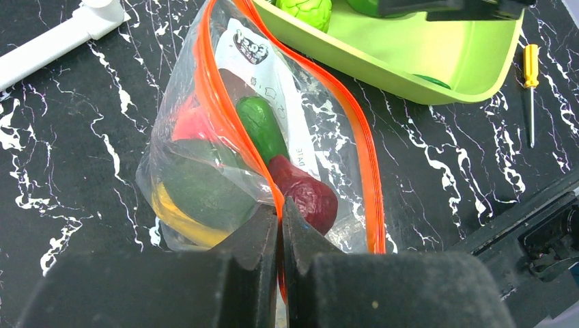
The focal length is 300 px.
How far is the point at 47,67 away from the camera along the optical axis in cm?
33.3

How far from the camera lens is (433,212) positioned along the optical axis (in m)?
0.40

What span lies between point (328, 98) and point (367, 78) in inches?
2.16

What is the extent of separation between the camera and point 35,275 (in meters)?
0.30

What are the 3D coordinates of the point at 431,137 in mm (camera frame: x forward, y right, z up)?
(415, 208, 42)

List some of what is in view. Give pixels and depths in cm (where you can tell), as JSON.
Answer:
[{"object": "red-orange zipper", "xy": [365, 156]}, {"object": "white label", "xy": [250, 46]}, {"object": "zip-top bag", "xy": [321, 130], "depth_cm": 38.5}]

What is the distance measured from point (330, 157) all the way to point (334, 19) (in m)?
0.20

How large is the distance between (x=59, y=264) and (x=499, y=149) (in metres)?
0.53

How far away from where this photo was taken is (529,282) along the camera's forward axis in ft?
1.33

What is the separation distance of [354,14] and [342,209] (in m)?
0.28

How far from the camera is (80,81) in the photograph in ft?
1.11

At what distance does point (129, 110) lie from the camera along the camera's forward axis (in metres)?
0.34

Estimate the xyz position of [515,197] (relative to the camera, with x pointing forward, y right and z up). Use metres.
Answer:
(0.426, 0.337, -0.044)

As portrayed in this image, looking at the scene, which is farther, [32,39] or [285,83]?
[32,39]

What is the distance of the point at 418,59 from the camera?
425 millimetres

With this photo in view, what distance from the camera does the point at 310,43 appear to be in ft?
1.11

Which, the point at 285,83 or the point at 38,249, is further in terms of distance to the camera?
the point at 38,249

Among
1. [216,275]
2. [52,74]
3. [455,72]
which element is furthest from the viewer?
[455,72]
